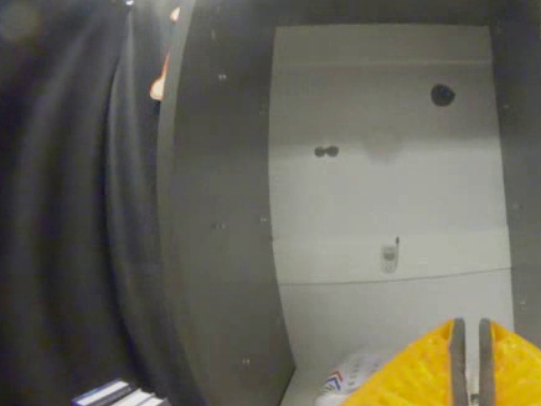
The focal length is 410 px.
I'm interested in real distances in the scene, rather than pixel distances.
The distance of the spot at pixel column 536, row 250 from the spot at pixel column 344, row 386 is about 29.6 centimeters.
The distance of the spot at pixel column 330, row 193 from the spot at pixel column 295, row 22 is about 29.3 centimeters.
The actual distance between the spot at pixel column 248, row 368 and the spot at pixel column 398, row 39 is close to 56.3 centimeters.
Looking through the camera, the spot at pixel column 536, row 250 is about 39.9 centimeters away.
